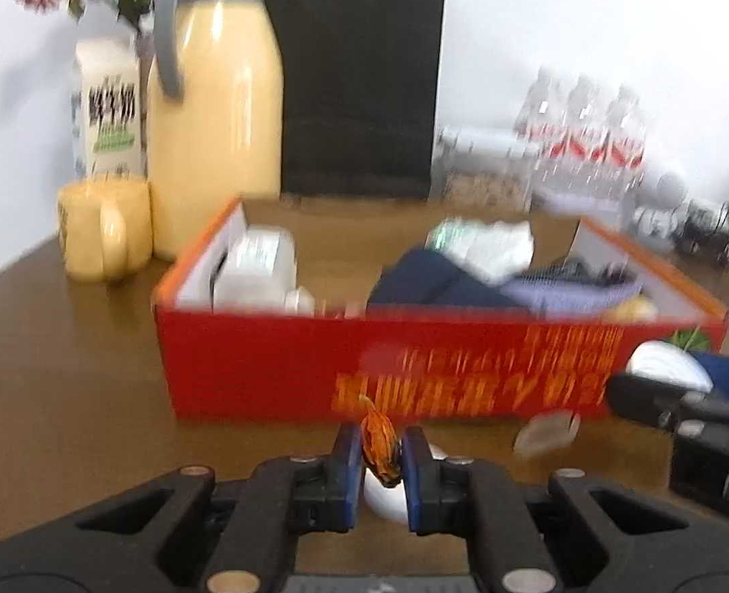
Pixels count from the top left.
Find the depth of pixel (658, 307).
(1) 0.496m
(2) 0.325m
(2) 0.325m
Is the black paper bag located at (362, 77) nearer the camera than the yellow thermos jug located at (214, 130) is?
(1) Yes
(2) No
(2) No
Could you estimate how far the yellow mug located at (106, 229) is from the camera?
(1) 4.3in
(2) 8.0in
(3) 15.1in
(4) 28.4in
(3) 15.1in
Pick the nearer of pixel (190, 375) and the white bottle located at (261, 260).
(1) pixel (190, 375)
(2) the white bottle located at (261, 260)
(1) pixel (190, 375)
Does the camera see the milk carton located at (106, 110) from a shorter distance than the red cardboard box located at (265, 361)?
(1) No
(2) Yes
(1) No
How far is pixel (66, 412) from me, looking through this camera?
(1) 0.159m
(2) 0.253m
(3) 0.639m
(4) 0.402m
(2) 0.253m
